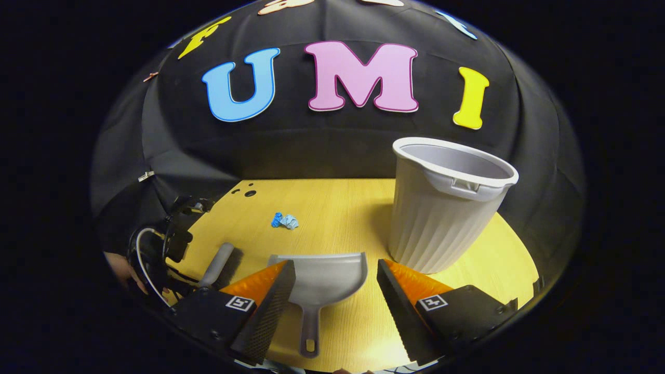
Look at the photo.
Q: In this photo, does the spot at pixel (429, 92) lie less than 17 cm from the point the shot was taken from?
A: No
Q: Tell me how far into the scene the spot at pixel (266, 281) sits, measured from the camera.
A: Roughly 9.8 cm
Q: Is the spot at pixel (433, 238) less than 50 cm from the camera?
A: Yes
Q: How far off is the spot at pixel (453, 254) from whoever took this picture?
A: Roughly 20.0 cm
